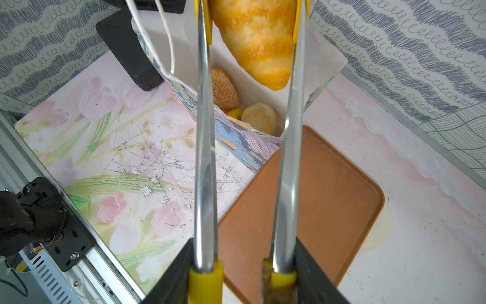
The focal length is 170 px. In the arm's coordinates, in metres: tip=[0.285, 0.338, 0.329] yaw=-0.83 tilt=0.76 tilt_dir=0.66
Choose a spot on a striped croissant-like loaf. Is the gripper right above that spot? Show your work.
Striped croissant-like loaf: at (254, 23)
Going straight down, the gripper lands at: (231, 213)
Gap right in the picture ~ 0.004 m
Gap up in the picture ~ 0.114 m
Picture right, in the arm's axes = (cos(yaw), sin(yaw)) = (cos(-0.83), sin(-0.83)) = (0.675, -0.738)
Picture up, in the arm's axes = (-sin(yaw), cos(yaw)) = (0.738, 0.675)
Move = gap right * picture right + gap up * picture up = 0.004 * (0.675, -0.738) + 0.114 * (0.738, 0.675) = (0.087, 0.074) m
Goal = tip + move = (0.285, 0.338) + (0.087, 0.074) = (0.372, 0.412) m
Distance to move = sqrt(0.087**2 + 0.074**2) = 0.114 m
Lined up (within 0.02 m)? 0.114 >= 0.02, so no
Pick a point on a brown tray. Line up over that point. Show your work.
Brown tray: at (341, 202)
Going straight down, the gripper lands at: (231, 213)
Gap right in the picture ~ 0.261 m
Gap up in the picture ~ 0.026 m
Picture right, in the arm's axes = (cos(yaw), sin(yaw)) = (cos(-0.83), sin(-0.83)) = (0.675, -0.738)
Picture up, in the arm's axes = (-sin(yaw), cos(yaw)) = (0.738, 0.675)
Move = gap right * picture right + gap up * picture up = 0.261 * (0.675, -0.738) + 0.026 * (0.738, 0.675) = (0.195, -0.175) m
Goal = tip + move = (0.285, 0.338) + (0.195, -0.175) = (0.480, 0.163) m
Distance to move = sqrt(0.195**2 + (-0.175)**2) = 0.262 m
Lined up before moving (within 0.02 m)? 0.262 >= 0.02, so no
